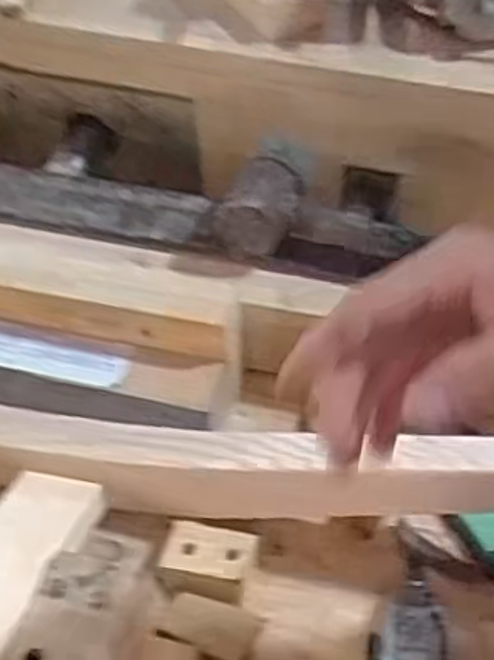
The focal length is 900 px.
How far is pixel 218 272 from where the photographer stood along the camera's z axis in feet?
2.104

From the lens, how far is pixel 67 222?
671 mm

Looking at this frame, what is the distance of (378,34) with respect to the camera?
688mm

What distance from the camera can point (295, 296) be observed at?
628mm

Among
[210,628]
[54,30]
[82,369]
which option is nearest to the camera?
[210,628]

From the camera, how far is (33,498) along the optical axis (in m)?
0.583

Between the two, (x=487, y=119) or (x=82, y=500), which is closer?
(x=82, y=500)

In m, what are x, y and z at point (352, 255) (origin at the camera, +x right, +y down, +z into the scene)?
(0.072, -0.049, 0.617)

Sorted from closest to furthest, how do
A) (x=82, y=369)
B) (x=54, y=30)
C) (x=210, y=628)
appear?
(x=210, y=628)
(x=82, y=369)
(x=54, y=30)

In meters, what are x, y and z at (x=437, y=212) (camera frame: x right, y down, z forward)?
(0.152, -0.092, 0.725)

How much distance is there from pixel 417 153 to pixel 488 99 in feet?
0.234

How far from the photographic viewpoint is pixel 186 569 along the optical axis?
54.9cm

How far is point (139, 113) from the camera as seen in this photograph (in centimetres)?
76.2

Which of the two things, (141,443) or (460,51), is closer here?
(141,443)

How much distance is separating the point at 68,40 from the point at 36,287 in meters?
0.225

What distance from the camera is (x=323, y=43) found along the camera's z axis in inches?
26.67

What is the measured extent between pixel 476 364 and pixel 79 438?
356 mm

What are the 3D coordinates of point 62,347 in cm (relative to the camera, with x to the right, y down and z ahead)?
(-12.9, 1.4, 63.6)

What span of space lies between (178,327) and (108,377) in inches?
2.36

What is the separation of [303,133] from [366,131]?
50 millimetres

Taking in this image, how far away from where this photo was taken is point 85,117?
31.03 inches

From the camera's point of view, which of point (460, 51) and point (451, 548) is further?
point (460, 51)

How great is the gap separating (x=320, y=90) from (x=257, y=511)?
12.34 inches
